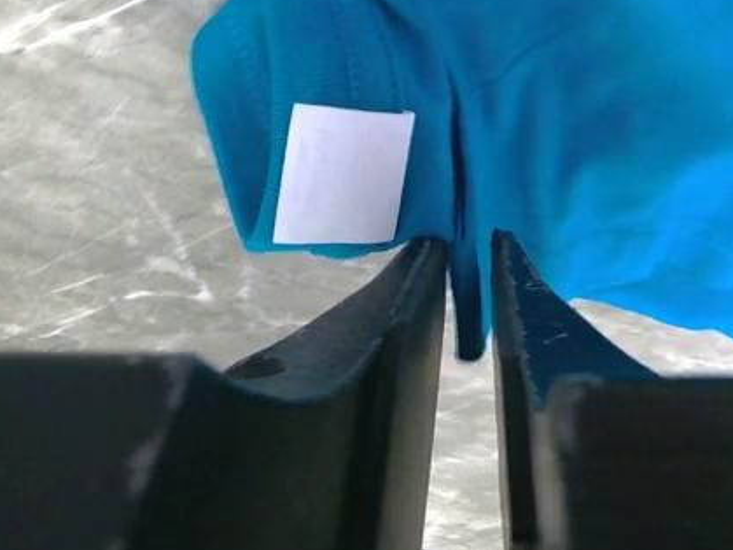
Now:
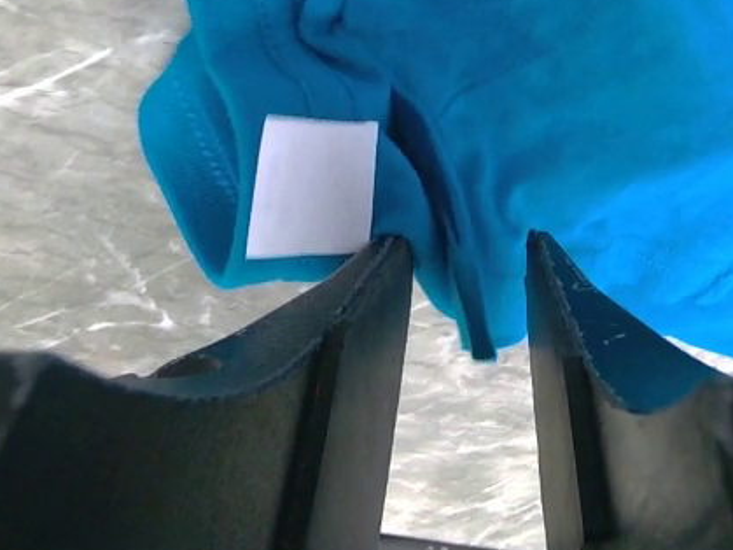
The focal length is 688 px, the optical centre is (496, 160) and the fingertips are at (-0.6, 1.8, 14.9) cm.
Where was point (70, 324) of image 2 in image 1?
[107, 292]
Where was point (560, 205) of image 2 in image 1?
[611, 185]
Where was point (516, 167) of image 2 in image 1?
[577, 138]
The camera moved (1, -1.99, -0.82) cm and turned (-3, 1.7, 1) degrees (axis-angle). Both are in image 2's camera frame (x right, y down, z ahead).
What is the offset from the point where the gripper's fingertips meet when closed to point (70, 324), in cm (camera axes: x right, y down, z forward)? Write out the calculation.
In image 1: (107, 292)
Lens distortion: small
With the camera's turn undone = (107, 292) rotated by (3, -1.7, -1) degrees = (85, 264)
Parallax in y = 264 - 324 = -60 px
Pixels from centre = 264 - 160 = 104 px
Depth = (focal length * move down - pixels from centre * move ahead) / parallax = (688 * (-1.99) - 104 * (-0.82)) / (-60) = (-1369.12 - (-85.28)) / (-60) = -1283.84 / (-60) = 21.4 cm
Right of the camera ~ -13.5 cm
Down from the camera ~ 5.2 cm
Offset = (right, down, depth) - fingertips = (-13.5, 5.2, 21.4) - (-0.6, 1.8, 14.9) = (-12.9, 3.4, 6.5) cm
If I closed now, would that point be between the fingertips? no
